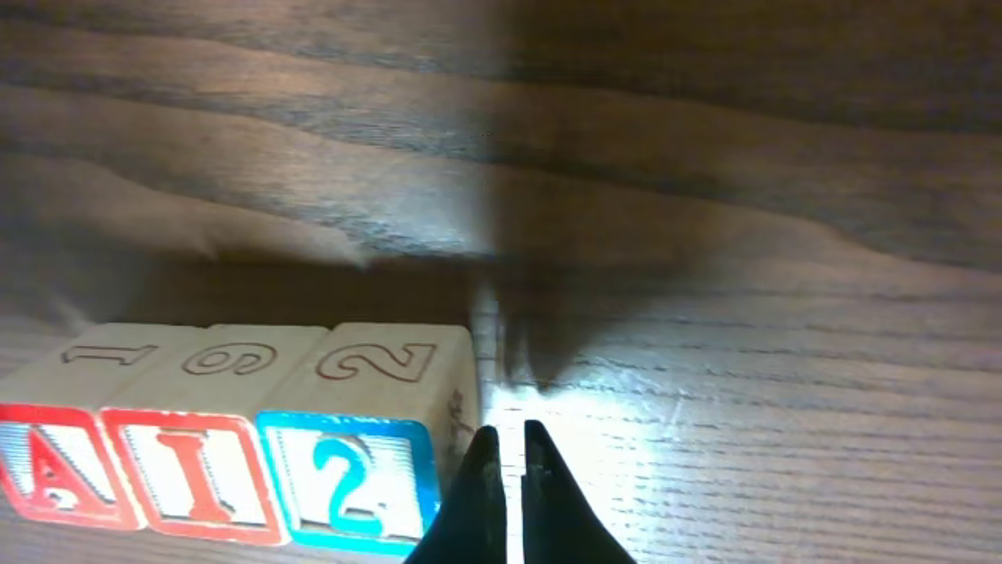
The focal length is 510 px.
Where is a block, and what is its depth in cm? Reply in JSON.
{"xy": [68, 488], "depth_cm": 9.4}
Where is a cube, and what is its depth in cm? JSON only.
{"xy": [367, 420], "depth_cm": 7.8}
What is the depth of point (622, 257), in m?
0.092
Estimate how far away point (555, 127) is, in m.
0.085
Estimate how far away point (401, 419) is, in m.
0.078
